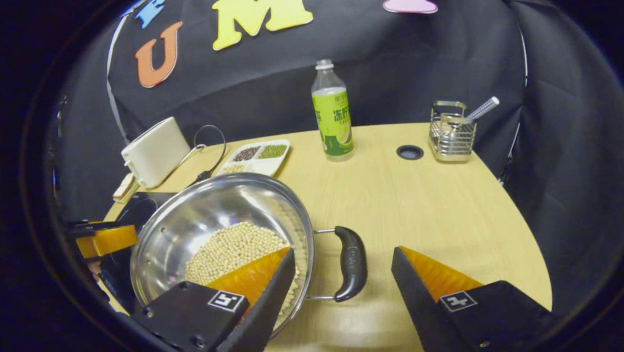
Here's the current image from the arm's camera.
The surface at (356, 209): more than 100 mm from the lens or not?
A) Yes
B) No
A)
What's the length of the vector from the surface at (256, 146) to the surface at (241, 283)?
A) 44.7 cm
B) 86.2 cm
A)
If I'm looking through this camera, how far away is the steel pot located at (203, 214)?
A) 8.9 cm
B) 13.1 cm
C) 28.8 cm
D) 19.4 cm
C)
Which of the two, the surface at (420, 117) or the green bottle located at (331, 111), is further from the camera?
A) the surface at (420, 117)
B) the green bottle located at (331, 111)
A)
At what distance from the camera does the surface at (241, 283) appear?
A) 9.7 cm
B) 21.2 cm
A)
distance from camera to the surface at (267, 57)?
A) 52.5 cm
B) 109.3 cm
A)
